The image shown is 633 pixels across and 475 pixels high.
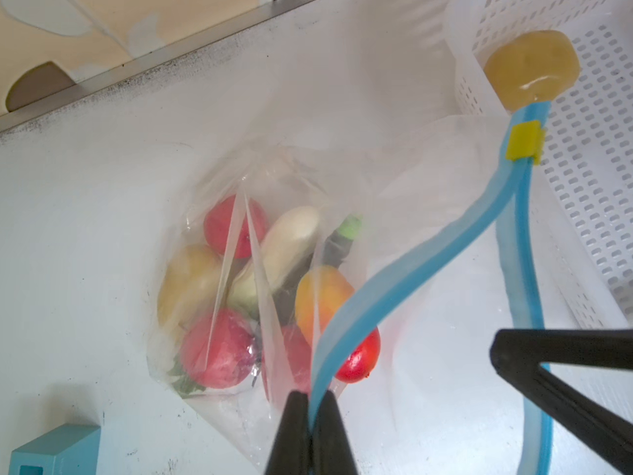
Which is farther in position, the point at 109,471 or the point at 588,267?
the point at 109,471

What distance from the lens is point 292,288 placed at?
292mm

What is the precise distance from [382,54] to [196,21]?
0.234 metres

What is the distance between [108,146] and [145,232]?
11.2 centimetres

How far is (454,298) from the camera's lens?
1.114 ft

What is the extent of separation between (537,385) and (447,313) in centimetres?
23.1

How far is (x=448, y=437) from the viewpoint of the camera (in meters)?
0.327

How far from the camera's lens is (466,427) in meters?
0.326

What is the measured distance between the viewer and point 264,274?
0.960ft

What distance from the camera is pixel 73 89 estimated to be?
1.372ft

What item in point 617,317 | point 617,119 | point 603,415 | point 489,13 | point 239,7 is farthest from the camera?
point 239,7

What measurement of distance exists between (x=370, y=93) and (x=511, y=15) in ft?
0.474

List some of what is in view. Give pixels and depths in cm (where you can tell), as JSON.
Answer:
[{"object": "potato", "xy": [188, 286], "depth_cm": 32.0}, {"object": "teal box", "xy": [54, 469], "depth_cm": 29.4}, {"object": "blue zipper", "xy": [403, 266]}, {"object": "white cabbage", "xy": [285, 248], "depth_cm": 29.2}]

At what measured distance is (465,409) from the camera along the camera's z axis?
0.328 m

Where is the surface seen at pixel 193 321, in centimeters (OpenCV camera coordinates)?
(-11.7, 7.4, 31.3)

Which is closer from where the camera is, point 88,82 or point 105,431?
point 105,431

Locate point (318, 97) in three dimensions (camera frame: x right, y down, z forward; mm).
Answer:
(2, -151, 372)

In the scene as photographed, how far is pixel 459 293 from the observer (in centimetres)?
34.0
